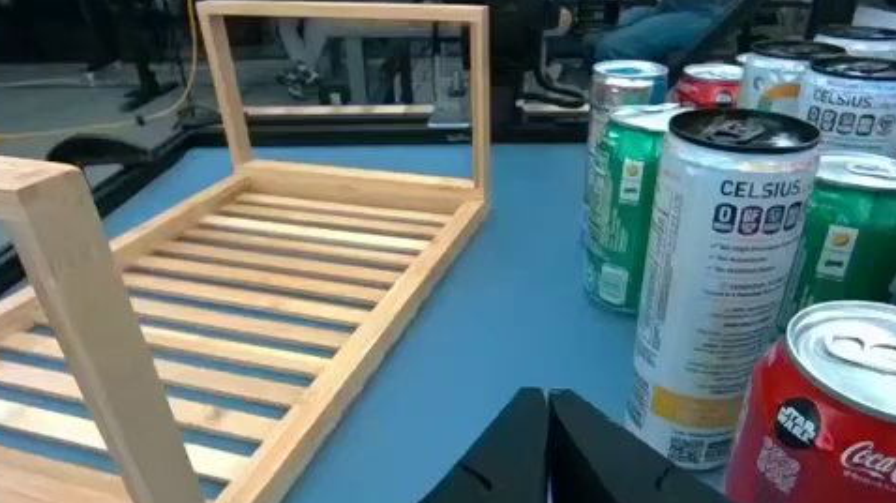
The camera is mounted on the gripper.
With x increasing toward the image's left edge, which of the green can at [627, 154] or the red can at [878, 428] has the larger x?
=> the green can
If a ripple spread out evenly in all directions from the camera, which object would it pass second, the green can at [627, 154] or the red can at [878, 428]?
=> the green can
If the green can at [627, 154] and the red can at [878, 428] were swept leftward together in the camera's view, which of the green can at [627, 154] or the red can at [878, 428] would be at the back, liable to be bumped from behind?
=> the red can
